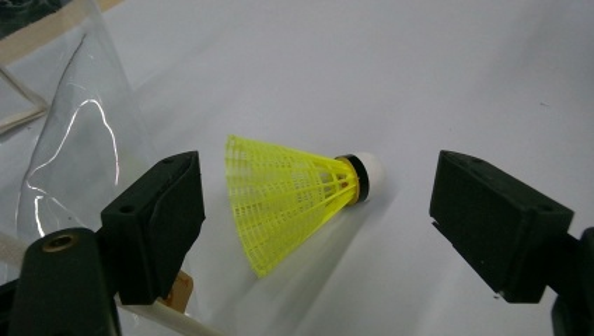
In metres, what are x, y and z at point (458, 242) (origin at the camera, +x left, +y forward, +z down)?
(-0.045, 0.085, 0.021)

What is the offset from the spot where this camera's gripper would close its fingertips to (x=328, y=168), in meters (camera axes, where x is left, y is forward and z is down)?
(-0.005, 0.037, -0.002)

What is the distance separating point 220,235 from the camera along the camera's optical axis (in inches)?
6.43

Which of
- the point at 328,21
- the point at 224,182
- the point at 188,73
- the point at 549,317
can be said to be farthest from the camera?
the point at 328,21

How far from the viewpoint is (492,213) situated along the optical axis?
0.240ft

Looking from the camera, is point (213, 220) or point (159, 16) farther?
point (159, 16)

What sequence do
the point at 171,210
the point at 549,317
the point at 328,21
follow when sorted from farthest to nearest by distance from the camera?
the point at 328,21, the point at 549,317, the point at 171,210

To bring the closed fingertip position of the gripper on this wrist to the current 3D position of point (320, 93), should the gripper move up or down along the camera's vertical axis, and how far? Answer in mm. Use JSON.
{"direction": "up", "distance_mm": 56}

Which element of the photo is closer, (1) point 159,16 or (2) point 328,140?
(2) point 328,140

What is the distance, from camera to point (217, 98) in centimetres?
22.3

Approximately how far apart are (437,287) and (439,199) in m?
0.072

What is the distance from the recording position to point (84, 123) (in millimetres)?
215

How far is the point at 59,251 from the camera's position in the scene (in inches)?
2.40

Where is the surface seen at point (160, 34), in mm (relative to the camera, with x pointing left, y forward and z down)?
(124, 274, -121)

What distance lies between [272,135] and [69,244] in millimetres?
147

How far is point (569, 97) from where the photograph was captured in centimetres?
20.6

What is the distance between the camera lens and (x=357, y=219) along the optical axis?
16.5 centimetres

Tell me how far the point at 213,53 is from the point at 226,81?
0.127ft

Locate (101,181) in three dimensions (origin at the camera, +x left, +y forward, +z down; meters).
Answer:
(0.121, 0.187, 0.008)

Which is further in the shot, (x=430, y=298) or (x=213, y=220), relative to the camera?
(x=213, y=220)

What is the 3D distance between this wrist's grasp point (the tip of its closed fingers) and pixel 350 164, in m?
0.045

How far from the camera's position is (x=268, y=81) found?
0.231 metres

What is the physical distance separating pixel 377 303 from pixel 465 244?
73 mm

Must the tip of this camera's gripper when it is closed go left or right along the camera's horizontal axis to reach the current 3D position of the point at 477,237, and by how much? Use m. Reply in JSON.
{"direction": "right", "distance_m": 0.037}

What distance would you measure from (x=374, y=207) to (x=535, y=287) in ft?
0.336

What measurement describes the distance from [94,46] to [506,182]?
32.1cm

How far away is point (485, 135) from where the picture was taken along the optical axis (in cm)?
19.2
